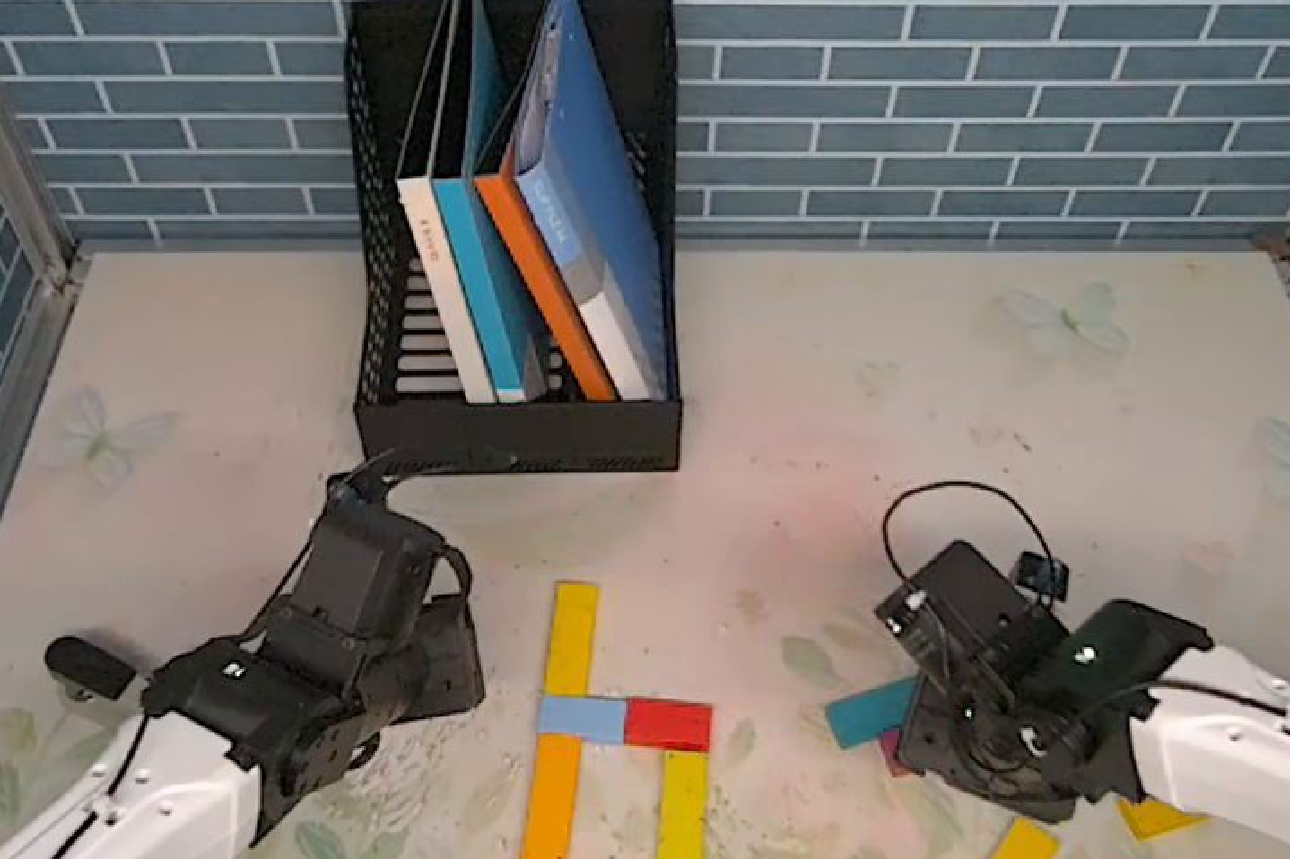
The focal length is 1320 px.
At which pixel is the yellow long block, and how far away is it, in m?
(567, 669), 0.959 m
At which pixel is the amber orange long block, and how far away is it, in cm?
(553, 807), 89.7 cm
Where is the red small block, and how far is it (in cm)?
(653, 723), 93.7 cm
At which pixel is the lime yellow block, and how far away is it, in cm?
(688, 777), 90.7 cm
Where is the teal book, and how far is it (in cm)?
(485, 253), 90.3 cm
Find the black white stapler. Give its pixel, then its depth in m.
(85, 666), 0.917 m
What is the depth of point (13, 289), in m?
1.219
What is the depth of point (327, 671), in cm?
63.8
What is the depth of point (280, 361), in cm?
116.6
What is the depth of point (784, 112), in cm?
115.2
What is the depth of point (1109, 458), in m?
1.110
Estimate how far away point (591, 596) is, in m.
0.999
